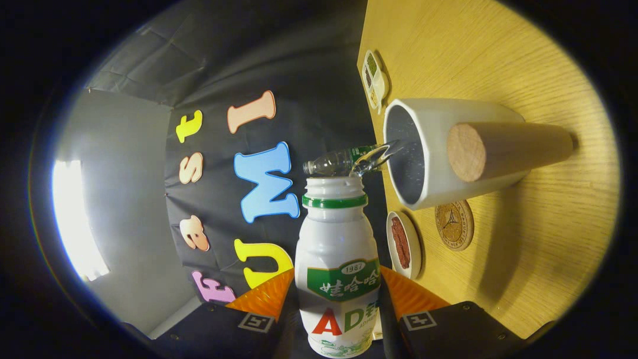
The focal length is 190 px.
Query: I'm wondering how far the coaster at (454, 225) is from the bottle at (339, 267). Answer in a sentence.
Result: distance from the bottle at (339, 267) to the coaster at (454, 225) is roughly 19.7 cm
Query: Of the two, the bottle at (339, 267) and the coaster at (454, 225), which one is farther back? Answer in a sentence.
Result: Seen from the camera, of the bottle at (339, 267) and the coaster at (454, 225) the further one is the coaster.
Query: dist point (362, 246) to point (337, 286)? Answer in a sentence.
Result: The vector from point (362, 246) to point (337, 286) has a length of 2.9 cm.
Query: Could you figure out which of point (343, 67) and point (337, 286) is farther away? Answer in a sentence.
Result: Of the pair point (343, 67) and point (337, 286), the one farther out is point (343, 67).
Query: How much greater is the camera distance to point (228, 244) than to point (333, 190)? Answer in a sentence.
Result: Point (228, 244) sits deeper in the scene than point (333, 190), by 80.1 cm.
